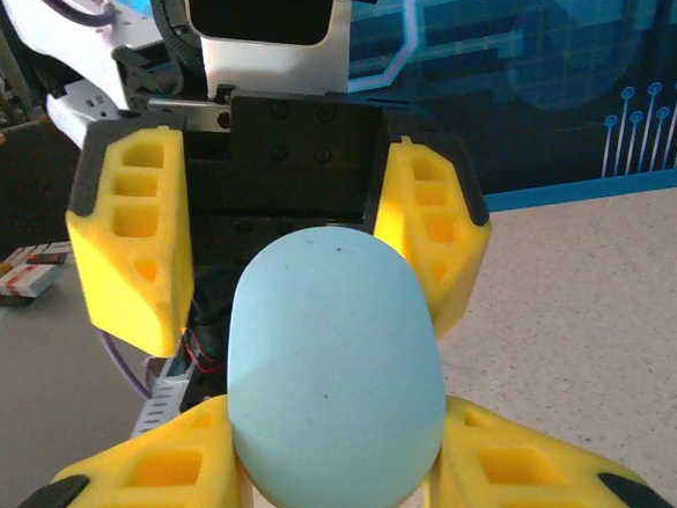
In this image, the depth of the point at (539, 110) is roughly 69.2 centimetres.
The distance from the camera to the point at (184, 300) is 11.7 centimetres.
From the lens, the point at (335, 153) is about 16.2 centimetres away.
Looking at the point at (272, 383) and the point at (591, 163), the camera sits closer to the point at (272, 383).
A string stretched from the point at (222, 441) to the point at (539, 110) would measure 74.3 centimetres.
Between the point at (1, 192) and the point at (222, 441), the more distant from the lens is the point at (1, 192).
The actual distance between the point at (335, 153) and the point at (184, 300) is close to 7.6 centimetres.
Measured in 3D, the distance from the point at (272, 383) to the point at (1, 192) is 269.5 centimetres.
